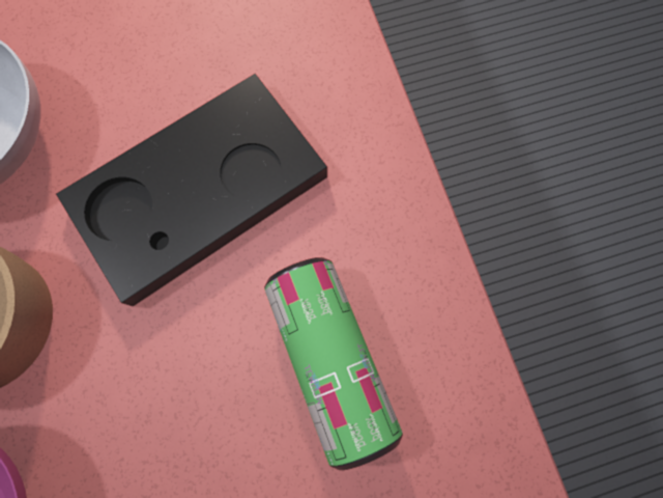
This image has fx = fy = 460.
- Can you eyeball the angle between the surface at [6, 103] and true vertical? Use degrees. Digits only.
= 90
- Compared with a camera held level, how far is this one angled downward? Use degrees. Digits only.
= 75
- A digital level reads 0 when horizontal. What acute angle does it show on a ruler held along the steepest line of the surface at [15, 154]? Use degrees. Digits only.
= 84
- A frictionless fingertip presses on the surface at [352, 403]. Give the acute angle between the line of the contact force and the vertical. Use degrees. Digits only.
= 5
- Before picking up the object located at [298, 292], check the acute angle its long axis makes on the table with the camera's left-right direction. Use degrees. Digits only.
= 68
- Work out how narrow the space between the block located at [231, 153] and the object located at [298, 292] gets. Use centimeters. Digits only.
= 5.0
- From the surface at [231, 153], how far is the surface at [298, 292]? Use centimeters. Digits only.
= 13.6
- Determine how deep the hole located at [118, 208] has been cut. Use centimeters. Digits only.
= 0.9
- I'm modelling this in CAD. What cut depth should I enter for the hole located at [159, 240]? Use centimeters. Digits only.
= 1.5
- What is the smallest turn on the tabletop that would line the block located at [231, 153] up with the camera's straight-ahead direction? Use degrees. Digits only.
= 54
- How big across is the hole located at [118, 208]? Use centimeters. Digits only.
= 5.2
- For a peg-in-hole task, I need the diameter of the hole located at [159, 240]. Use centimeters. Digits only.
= 1.5
